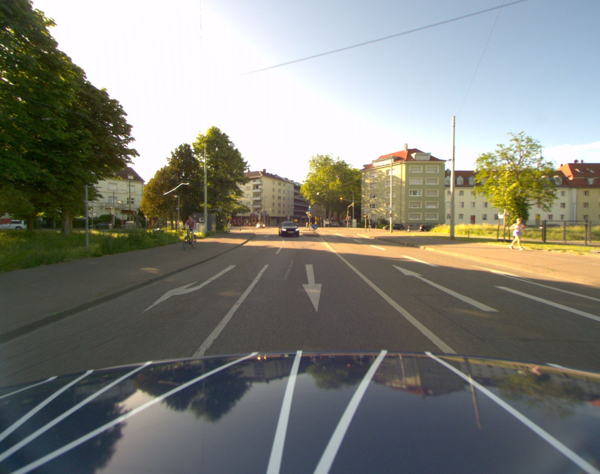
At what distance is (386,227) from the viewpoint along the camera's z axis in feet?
176

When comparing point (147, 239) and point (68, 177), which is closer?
point (147, 239)

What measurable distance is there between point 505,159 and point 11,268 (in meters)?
54.9

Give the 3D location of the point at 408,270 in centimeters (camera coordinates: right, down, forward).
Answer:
(421, 128, 979)

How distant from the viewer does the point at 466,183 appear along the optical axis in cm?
6219

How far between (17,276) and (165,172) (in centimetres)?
2902

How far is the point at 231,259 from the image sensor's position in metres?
11.9

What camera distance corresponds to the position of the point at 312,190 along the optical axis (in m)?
70.7

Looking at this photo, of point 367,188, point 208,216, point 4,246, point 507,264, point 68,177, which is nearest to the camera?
point 507,264

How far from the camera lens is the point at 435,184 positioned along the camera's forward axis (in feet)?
199

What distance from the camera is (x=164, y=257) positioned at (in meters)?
11.5

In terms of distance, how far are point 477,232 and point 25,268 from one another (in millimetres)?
41227

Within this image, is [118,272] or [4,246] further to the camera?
[4,246]

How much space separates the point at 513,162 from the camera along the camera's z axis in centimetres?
3855

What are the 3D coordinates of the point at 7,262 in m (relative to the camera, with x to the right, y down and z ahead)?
(-8.62, 0.75, 7.42)

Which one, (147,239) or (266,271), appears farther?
(147,239)

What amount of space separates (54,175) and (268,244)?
1532cm

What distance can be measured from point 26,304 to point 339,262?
31.8ft

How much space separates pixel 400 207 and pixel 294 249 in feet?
177

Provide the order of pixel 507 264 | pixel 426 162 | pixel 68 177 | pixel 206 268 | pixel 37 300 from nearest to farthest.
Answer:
pixel 37 300 < pixel 206 268 < pixel 507 264 < pixel 68 177 < pixel 426 162

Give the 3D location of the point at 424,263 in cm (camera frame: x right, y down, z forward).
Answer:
(586, 121, 1184)

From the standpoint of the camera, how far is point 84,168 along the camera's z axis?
63.1 feet

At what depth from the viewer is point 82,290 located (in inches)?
244
